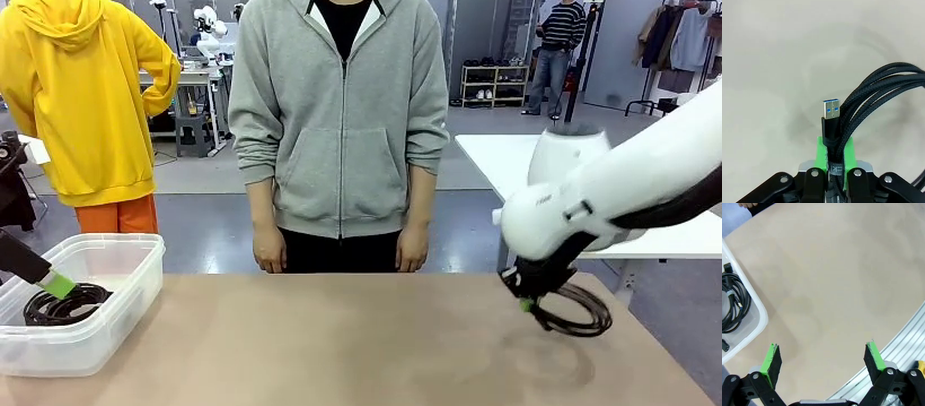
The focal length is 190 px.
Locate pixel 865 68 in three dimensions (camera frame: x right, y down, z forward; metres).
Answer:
(0.048, -0.037, 0.211)

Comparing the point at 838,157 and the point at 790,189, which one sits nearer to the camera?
the point at 790,189

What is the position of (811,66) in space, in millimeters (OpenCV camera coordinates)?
(-13, -39, 207)

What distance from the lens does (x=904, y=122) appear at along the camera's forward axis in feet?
0.76

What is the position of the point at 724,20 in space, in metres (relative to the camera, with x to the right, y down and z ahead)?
(-0.115, -0.093, 0.188)

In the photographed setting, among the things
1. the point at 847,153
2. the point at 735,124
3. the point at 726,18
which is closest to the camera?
the point at 847,153

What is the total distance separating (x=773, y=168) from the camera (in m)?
0.23

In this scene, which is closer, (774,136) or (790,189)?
(790,189)

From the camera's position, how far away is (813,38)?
200 mm

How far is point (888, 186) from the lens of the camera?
9.1 cm

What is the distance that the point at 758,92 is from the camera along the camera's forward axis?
211 millimetres

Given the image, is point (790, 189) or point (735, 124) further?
point (735, 124)

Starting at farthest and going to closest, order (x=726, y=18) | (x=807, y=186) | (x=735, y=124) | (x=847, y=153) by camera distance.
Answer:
1. (x=735, y=124)
2. (x=726, y=18)
3. (x=847, y=153)
4. (x=807, y=186)

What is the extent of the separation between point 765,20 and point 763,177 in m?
0.20

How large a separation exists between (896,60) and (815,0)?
11.4cm

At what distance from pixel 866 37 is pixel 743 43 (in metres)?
0.14

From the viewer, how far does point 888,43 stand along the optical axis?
0.20m

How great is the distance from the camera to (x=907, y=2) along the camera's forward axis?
7.62 inches

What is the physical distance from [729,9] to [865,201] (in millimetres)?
225

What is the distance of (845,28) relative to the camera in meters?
0.20

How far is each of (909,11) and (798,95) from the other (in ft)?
0.55

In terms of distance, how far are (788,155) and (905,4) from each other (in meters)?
0.24

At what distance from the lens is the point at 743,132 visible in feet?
0.73
